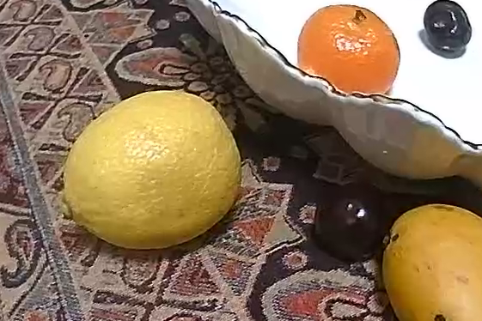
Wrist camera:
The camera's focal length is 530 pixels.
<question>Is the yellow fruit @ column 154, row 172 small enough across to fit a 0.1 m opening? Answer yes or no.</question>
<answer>Yes</answer>
